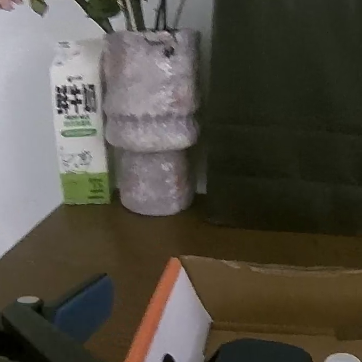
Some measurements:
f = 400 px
From the viewpoint of this photo, the dark pouch at (259, 361) is 25 cm away.
Looking at the spot at pixel (66, 223) and the spot at pixel (349, 262), what sits nearer the lens is the spot at pixel (349, 262).
The camera sees the spot at pixel (165, 161) at a depth of 52 cm.
distance from the dark pouch at (259, 361) to the spot at pixel (145, 64) is roughly 35 cm
In this image, the spot at pixel (92, 122) is behind the spot at pixel (177, 254) by roughly 9 cm.
Measured from the camera, the spot at pixel (145, 64) is 46 cm away.
The spot at pixel (230, 173) sits 49 cm from the camera.
